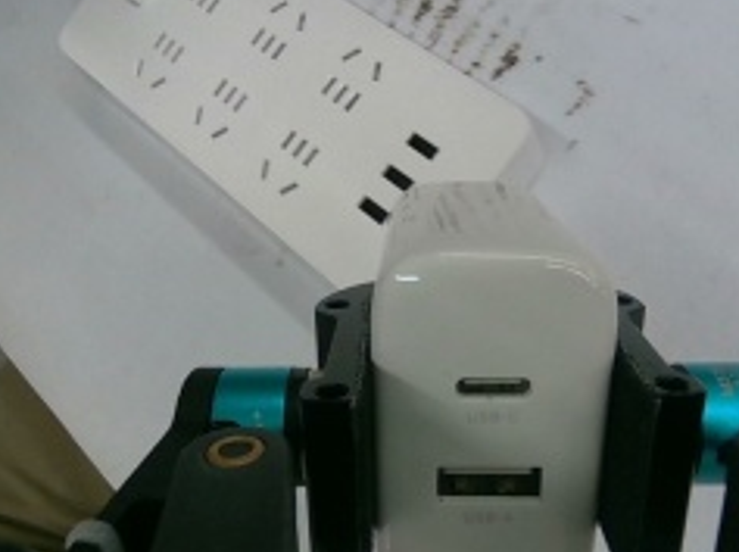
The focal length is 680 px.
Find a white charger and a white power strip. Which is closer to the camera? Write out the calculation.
White charger: at (497, 297), depth: about 8.1 cm
White power strip: at (313, 110), depth: about 25.3 cm
Compare the depths: 8.1 < 25.3
Closer to the camera: white charger
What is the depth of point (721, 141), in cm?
22.9
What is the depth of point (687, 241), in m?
0.23
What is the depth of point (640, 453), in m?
0.08
